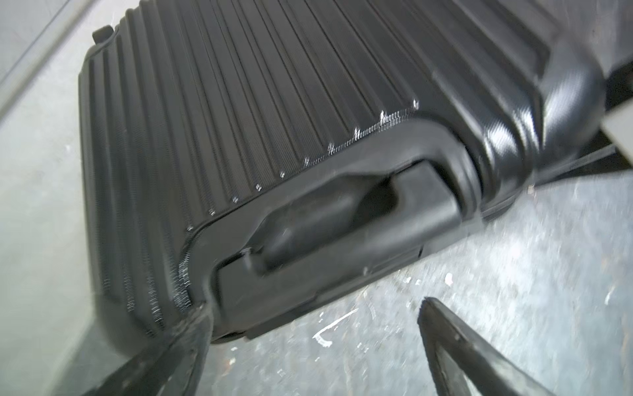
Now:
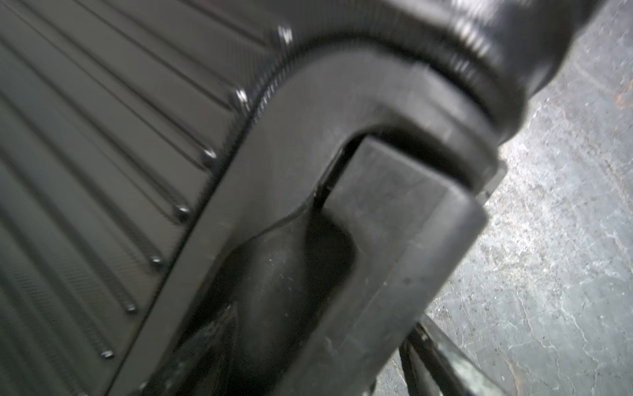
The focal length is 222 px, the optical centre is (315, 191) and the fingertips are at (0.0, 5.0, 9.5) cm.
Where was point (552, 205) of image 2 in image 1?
[519, 305]
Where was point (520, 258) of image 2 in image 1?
[477, 327]
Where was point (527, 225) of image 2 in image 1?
[493, 308]
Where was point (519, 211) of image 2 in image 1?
[493, 295]
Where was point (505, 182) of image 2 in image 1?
[492, 270]
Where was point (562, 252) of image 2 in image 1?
[510, 342]
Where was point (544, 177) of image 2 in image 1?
[522, 283]
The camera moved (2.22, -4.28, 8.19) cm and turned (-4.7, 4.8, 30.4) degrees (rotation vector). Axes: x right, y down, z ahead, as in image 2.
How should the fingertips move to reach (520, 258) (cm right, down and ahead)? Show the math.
Match in image 1: (477, 327)
Lens distortion: small, but non-square pixels can throw off triangulation
Depth by eye ≈ 21.9 cm
Right of the camera ≈ 20.3 cm
Down from the camera ≈ 6.2 cm
Offset = (right, down, depth) − fingertips = (20.3, 6.2, 21.9) − (0.0, 5.0, 9.5) = (20.3, 1.2, 12.4) cm
Between the fingers? no
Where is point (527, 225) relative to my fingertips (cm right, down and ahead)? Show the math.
Match in image 1: (493, 308)
Lens distortion: small, but non-square pixels can throw off triangulation
Depth by eye ≈ 22.0 cm
Right of the camera ≈ 21.0 cm
Down from the camera ≈ 3.2 cm
Offset = (right, down, depth) − fingertips = (21.0, 3.2, 22.0) − (0.0, 5.0, 9.5) = (21.0, -1.8, 12.5) cm
Between the fingers? no
